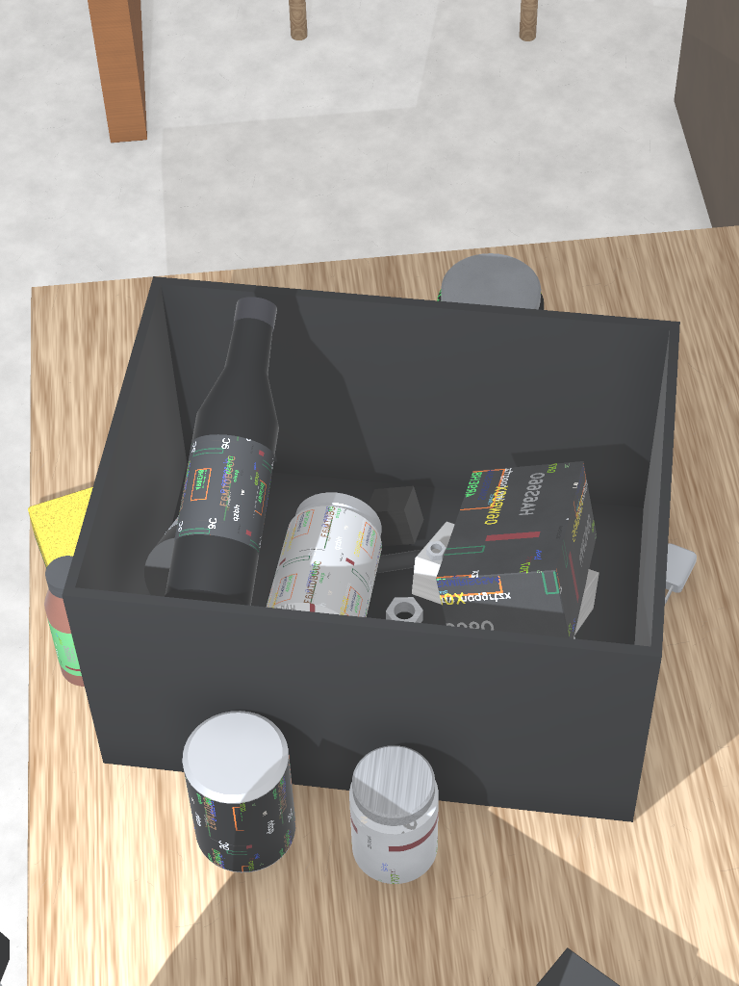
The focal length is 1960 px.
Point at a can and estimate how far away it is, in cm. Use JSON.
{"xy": [240, 791], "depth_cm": 134.6}
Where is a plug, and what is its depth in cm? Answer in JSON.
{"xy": [678, 568], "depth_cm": 157.1}
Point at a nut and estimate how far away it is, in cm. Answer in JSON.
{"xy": [436, 546], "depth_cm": 147.5}
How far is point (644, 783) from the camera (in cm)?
146.9
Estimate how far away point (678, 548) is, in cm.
158.4
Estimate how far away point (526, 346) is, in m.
1.492
